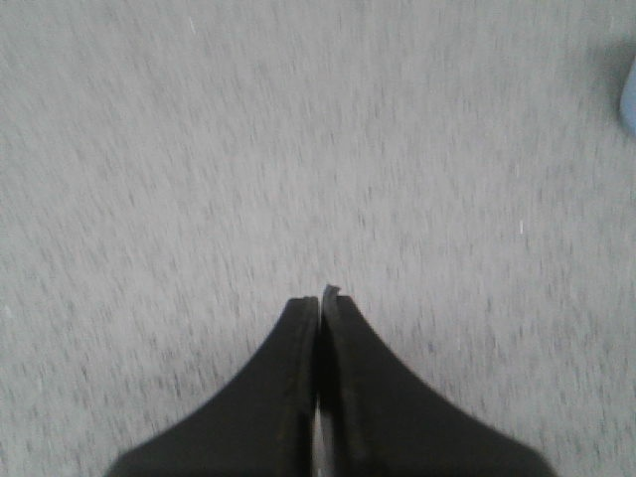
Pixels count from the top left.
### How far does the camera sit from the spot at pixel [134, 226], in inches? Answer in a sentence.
Along the camera's viewing axis, the spot at pixel [134, 226] is 11.8 inches out.

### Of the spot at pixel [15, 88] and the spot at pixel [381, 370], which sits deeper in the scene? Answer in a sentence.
Between the spot at pixel [15, 88] and the spot at pixel [381, 370], the more distant from the lens is the spot at pixel [15, 88].

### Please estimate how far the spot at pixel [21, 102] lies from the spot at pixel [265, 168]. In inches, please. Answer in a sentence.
The segment joining the spot at pixel [21, 102] and the spot at pixel [265, 168] has a length of 7.3 inches.

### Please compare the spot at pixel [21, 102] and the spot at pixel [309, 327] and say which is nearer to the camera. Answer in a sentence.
Between the spot at pixel [21, 102] and the spot at pixel [309, 327], the one that comes first in depth is the spot at pixel [309, 327].

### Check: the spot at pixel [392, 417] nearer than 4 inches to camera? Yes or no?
Yes

